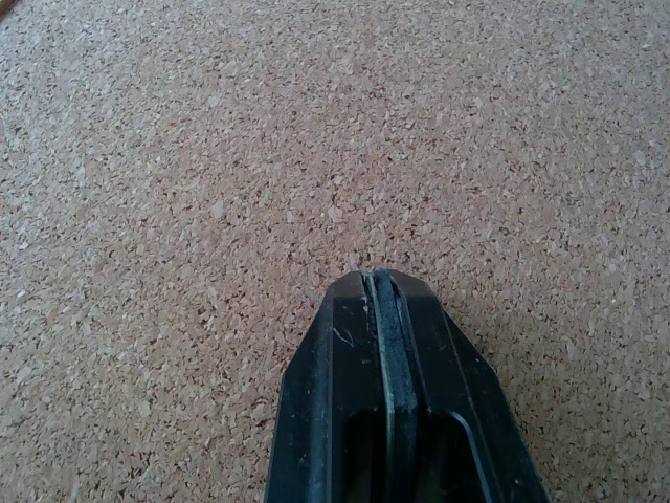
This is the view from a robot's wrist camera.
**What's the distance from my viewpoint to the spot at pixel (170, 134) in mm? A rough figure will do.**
The depth of the spot at pixel (170, 134) is 125 mm.

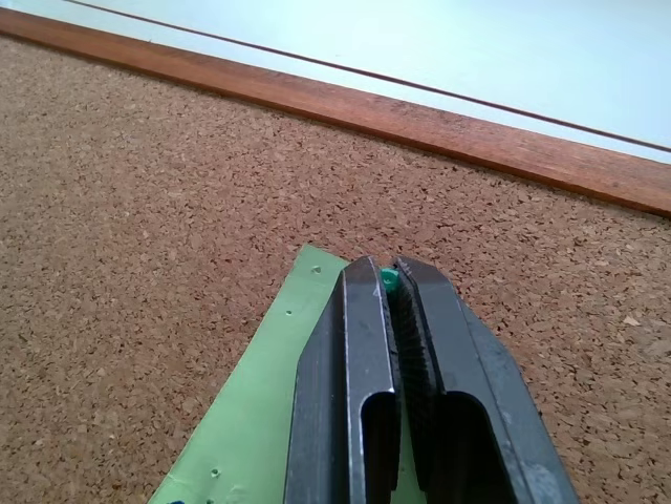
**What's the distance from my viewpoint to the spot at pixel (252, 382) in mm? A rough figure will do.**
The depth of the spot at pixel (252, 382) is 95 mm.

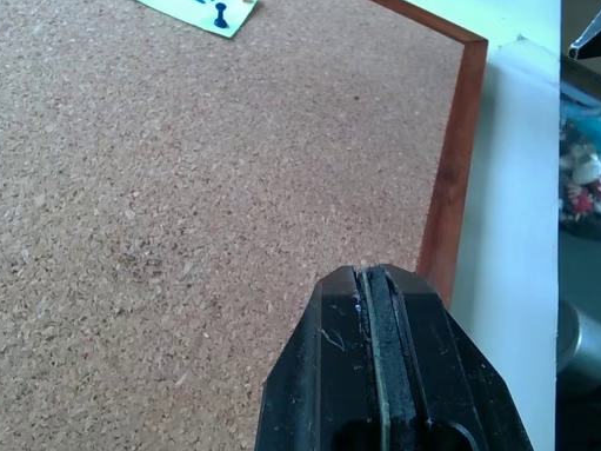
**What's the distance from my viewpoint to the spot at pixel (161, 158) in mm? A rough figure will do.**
The depth of the spot at pixel (161, 158) is 207 mm.

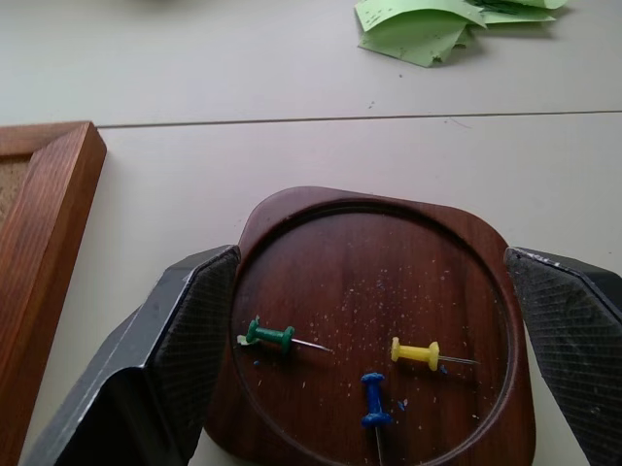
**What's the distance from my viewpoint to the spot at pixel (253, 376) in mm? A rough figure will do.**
The depth of the spot at pixel (253, 376) is 118 mm.

